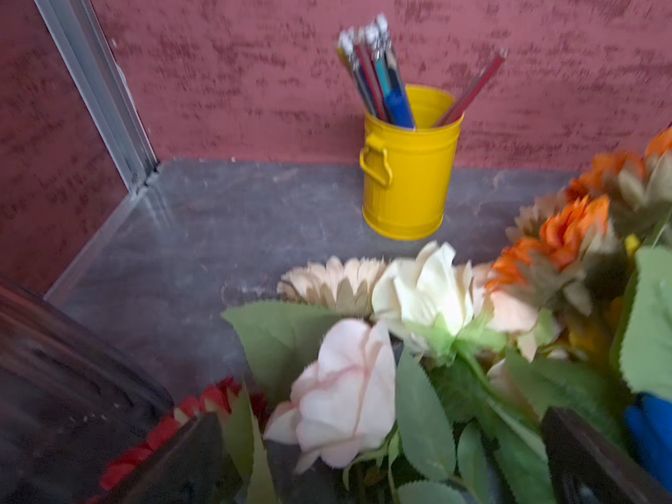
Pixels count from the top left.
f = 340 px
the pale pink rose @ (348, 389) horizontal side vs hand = Left
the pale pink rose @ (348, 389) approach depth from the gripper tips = 5.0cm
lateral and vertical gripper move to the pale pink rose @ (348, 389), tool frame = Left by 1.6cm / down by 4.6cm
